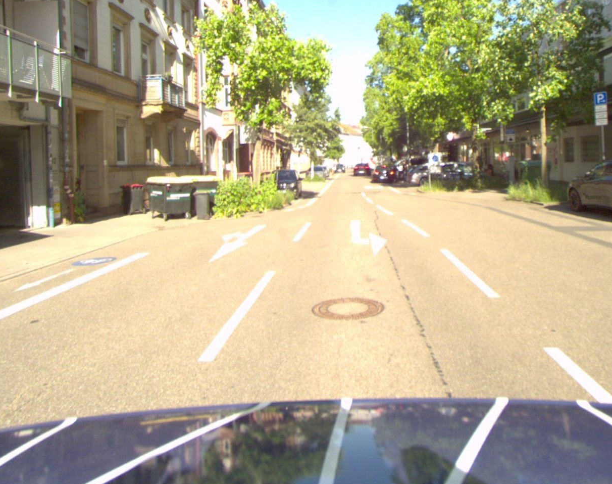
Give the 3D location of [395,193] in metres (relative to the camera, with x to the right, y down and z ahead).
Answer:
(4.92, -2.61, 24.37)

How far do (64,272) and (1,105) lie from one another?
200 inches

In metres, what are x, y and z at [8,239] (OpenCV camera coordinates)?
(-7.15, -0.16, 12.02)

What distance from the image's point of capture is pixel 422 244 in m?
9.43

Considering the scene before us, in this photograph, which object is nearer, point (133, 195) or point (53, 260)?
point (53, 260)

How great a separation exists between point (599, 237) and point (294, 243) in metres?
6.58

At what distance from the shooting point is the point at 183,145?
2249cm

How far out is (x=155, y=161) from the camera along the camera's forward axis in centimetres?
1980

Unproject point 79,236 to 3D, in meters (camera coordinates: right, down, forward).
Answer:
(-5.74, -0.22, 12.52)

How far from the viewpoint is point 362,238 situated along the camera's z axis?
10.3 m

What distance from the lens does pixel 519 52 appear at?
16082 mm

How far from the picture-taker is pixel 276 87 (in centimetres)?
1711

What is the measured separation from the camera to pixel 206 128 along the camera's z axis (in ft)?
85.0

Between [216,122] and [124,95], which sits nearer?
[124,95]

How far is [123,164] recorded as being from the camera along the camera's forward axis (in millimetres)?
17367

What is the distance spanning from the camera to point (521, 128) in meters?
28.7

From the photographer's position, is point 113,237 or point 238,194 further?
point 238,194

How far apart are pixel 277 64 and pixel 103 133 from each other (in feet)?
20.3

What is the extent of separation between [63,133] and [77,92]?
1397 millimetres

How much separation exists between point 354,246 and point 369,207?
312 inches

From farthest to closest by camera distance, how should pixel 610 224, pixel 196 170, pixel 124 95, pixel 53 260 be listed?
pixel 196 170
pixel 124 95
pixel 610 224
pixel 53 260

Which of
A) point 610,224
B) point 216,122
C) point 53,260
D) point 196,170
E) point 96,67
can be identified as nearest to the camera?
point 53,260

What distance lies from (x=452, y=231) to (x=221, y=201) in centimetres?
784
